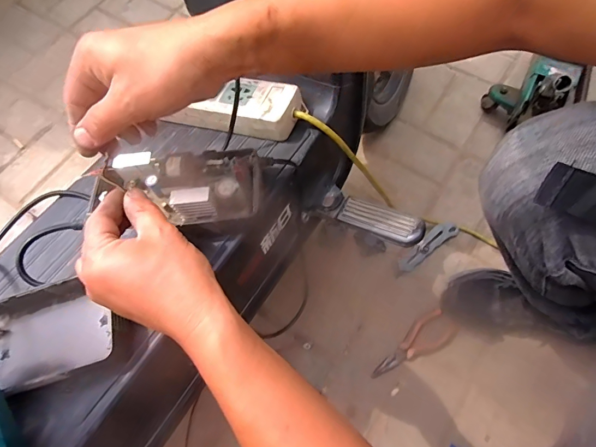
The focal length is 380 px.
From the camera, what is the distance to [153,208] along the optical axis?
285 mm

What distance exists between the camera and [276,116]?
0.40m

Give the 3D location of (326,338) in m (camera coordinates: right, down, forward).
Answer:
(0.049, 0.198, 0.653)

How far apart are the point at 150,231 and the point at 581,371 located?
2.141 ft

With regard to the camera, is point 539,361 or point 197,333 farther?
point 539,361

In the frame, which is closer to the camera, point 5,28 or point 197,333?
point 197,333

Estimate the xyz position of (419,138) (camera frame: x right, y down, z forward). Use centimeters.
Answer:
(25.8, -18.1, 79.1)

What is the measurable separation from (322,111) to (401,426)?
51.0cm

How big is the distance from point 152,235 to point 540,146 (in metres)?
0.30

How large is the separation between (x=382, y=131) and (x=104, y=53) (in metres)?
0.63

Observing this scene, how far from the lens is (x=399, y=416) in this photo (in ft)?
1.98

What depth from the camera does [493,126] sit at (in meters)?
0.80

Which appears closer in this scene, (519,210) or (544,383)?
(519,210)

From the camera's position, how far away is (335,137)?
17.02 inches

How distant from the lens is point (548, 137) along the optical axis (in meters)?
0.28

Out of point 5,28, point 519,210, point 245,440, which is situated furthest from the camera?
point 5,28

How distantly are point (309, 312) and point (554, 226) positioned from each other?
44.7 centimetres

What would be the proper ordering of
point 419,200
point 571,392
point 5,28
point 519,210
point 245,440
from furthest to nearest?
point 5,28 → point 419,200 → point 571,392 → point 519,210 → point 245,440

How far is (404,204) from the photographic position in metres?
0.76

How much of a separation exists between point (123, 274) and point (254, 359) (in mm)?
102

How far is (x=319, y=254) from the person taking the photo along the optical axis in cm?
68.9

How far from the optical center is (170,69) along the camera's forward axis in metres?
0.25

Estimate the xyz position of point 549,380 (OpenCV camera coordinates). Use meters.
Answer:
(0.391, 0.243, 0.578)
